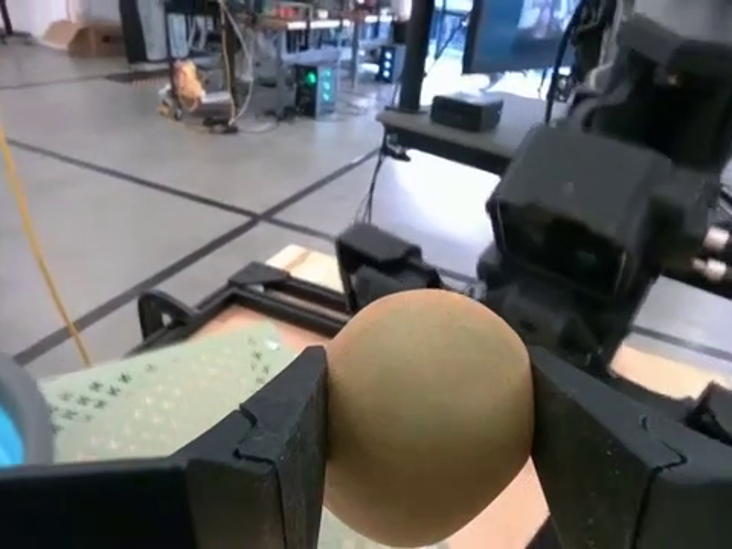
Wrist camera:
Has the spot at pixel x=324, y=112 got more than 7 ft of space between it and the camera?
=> Yep
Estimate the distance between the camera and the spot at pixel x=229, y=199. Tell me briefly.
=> Roughly 10.0 ft from the viewpoint.
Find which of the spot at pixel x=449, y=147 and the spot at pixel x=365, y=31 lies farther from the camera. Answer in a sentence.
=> I think the spot at pixel x=365, y=31.
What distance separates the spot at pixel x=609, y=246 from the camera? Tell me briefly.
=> Maybe 0.5 ft.
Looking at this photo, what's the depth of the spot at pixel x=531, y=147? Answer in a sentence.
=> The spot at pixel x=531, y=147 sits about 0.5 ft away.
